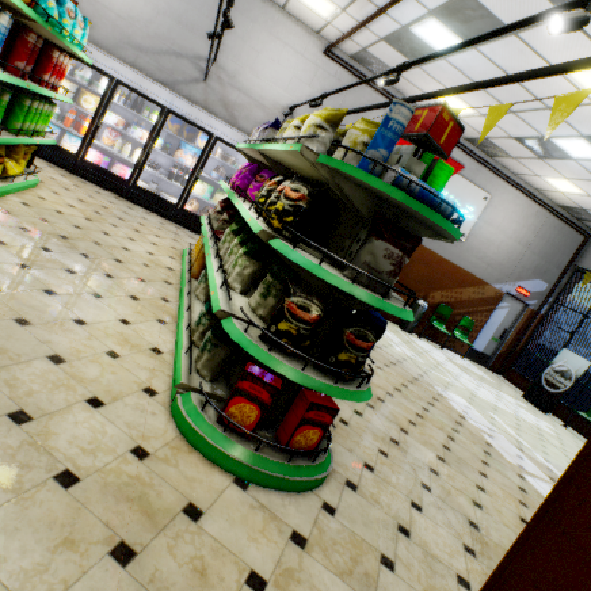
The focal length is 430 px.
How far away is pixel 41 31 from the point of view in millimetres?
4652

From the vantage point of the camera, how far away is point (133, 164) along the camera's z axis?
9.02 metres

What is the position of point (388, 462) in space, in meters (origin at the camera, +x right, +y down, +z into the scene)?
(0.81, 1.46, 3.91)

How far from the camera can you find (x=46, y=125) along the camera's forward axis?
5.52 meters

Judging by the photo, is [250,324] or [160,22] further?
[160,22]

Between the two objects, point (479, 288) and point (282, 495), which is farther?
point (479, 288)

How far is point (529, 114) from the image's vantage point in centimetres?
775

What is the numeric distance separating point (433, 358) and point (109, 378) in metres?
8.51

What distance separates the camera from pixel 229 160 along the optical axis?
8889 mm

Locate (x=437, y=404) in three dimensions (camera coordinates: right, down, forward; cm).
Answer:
(210, 160, 657)

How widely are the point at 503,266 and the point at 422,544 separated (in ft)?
35.4

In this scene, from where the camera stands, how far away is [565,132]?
25.2 feet

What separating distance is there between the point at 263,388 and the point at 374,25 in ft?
24.3

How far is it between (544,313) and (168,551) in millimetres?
13763

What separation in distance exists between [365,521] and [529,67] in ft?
21.9

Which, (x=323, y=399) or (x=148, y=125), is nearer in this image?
(x=323, y=399)

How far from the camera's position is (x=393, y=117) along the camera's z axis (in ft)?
8.04

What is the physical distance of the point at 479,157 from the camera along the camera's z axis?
11.0 metres

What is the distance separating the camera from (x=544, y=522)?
1.04 m

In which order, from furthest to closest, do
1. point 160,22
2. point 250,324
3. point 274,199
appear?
point 160,22
point 274,199
point 250,324

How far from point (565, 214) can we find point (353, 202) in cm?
1202

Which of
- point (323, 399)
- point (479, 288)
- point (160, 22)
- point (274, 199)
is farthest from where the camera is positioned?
point (479, 288)

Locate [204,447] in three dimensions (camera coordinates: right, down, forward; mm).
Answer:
(-555, 913, 2665)
